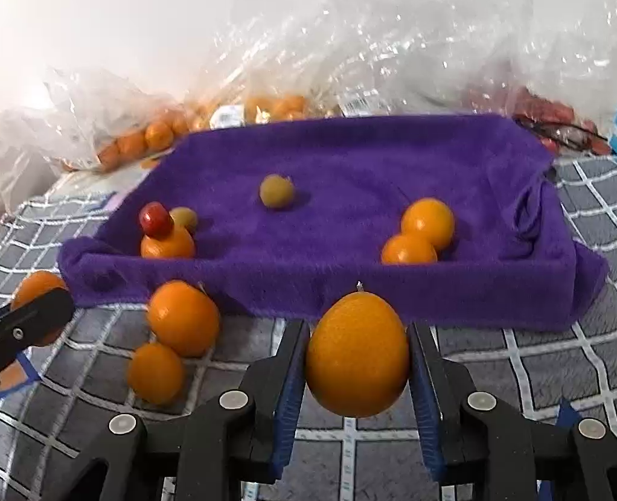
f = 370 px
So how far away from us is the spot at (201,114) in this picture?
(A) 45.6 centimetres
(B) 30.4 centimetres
(A) 45.6 centimetres
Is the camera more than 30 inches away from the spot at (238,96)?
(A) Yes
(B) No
(B) No
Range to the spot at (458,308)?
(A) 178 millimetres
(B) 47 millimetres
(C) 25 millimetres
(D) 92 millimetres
(A) 178 millimetres
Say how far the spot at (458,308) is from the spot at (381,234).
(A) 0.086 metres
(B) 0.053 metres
(A) 0.086 metres
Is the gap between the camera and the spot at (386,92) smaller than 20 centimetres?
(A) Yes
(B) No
(B) No
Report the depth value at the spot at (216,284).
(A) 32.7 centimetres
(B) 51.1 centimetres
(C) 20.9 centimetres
(C) 20.9 centimetres
